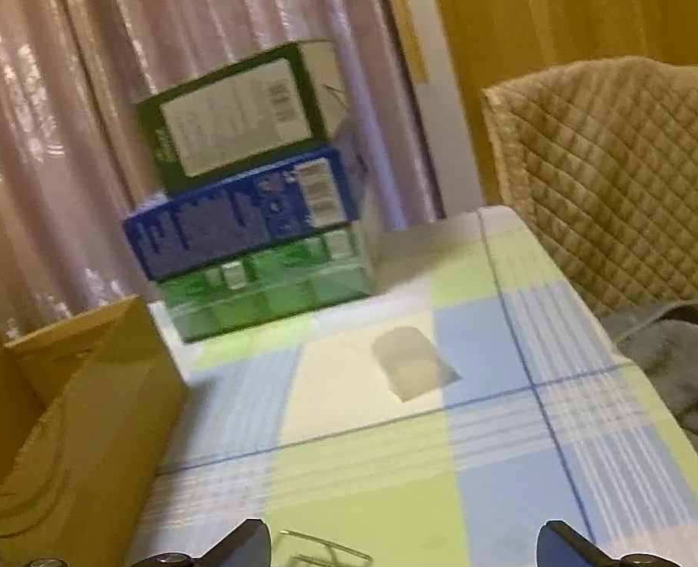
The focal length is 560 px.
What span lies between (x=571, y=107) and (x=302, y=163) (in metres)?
0.398

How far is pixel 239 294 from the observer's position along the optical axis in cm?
70.1

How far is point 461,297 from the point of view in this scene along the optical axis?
0.626m

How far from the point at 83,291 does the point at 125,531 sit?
5.320ft

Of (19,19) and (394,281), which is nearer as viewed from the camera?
(394,281)

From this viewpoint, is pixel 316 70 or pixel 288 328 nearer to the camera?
pixel 316 70

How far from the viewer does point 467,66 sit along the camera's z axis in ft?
2.551

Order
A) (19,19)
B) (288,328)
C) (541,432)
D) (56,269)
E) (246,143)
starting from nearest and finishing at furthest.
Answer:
(541,432) → (246,143) → (288,328) → (19,19) → (56,269)

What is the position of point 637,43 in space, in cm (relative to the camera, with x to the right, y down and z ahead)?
(42.1, -38.9, 74.3)

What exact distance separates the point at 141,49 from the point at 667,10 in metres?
1.360

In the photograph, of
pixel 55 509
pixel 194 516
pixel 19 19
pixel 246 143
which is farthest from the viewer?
pixel 19 19

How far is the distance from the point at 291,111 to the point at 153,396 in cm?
33.0

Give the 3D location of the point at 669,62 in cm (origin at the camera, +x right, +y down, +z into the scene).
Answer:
(48.1, -37.1, 75.0)

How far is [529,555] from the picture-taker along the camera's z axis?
0.297 meters

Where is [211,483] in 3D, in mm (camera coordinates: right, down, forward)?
(-121, 167, 461)

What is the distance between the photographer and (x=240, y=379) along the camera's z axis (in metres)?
0.608

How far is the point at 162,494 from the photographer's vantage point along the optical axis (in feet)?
1.531

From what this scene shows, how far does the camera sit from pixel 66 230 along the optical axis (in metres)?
1.753

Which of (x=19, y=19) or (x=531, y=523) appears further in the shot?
(x=19, y=19)

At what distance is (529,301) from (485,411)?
18.0 centimetres

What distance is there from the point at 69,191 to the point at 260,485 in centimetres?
158.9

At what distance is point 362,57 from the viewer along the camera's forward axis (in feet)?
5.183

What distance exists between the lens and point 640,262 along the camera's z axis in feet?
2.599
